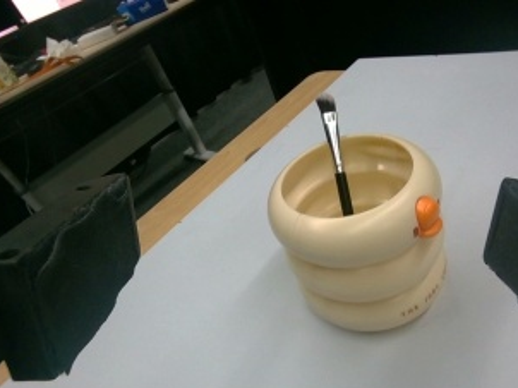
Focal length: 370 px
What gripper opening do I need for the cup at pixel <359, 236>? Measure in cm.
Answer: 12.0 centimeters.
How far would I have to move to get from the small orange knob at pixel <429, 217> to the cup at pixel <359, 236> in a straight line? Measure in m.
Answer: 0.036 meters.
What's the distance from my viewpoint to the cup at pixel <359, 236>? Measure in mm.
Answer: 189 millimeters.
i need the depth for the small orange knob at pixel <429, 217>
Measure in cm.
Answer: 18.6 centimeters.
